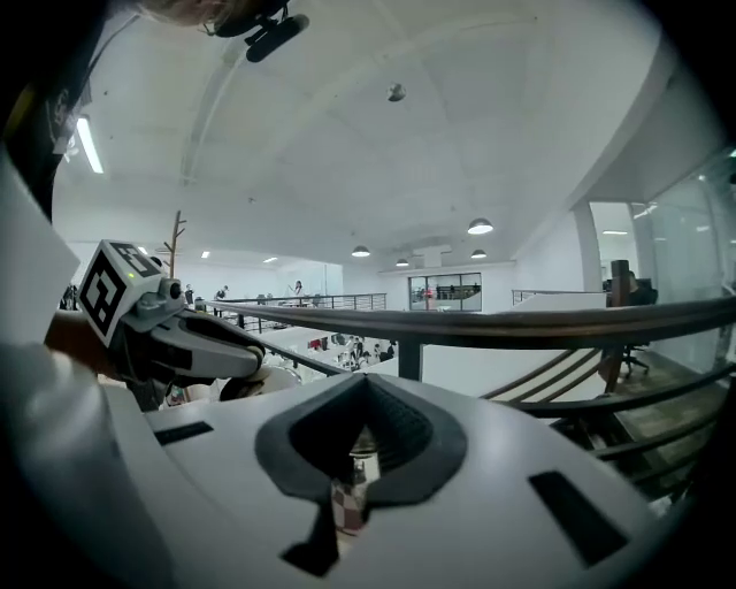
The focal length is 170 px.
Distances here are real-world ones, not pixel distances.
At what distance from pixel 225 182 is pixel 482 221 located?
5.432 m

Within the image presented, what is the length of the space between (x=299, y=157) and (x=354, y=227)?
2.765 meters

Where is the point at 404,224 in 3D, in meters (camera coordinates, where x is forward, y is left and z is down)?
(5.081, -1.074, -2.058)

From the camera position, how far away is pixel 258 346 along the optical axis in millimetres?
163

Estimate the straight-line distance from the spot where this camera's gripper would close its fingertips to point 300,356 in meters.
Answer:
0.749

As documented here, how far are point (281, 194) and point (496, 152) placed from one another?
4.519 meters

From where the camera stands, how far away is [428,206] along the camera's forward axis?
4.123 meters

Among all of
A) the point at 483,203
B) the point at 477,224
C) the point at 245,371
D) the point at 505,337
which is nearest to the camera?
the point at 245,371

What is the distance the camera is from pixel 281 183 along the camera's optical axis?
3201 mm

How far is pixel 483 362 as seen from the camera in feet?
5.079

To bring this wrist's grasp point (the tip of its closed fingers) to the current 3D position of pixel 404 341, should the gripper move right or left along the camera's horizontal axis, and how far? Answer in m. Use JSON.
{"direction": "right", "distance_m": 0.098}

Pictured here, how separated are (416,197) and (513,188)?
2.263 m

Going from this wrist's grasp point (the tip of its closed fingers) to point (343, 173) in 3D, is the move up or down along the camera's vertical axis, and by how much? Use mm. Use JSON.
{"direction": "up", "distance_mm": 2492}

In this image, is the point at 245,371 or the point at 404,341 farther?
the point at 404,341

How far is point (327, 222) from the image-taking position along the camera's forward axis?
4720 millimetres

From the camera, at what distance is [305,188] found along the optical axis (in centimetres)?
346.1

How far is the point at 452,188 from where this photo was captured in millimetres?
3337

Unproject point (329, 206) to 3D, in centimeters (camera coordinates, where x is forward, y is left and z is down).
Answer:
(417.7, 102.7, -221.2)

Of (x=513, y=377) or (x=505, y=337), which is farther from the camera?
(x=513, y=377)

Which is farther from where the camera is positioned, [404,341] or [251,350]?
[404,341]

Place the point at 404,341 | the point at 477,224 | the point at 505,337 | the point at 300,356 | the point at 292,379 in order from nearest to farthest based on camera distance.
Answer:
the point at 292,379, the point at 505,337, the point at 404,341, the point at 300,356, the point at 477,224

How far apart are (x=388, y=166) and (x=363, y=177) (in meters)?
0.585

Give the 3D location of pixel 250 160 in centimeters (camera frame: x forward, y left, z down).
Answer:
(241.9, 223.6, -247.3)

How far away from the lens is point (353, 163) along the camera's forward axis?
292.5cm

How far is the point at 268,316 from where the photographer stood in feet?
2.774

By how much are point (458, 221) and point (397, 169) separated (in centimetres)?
261.9

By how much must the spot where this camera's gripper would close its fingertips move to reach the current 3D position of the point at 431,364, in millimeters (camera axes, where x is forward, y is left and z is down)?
(1693, -707, 754)
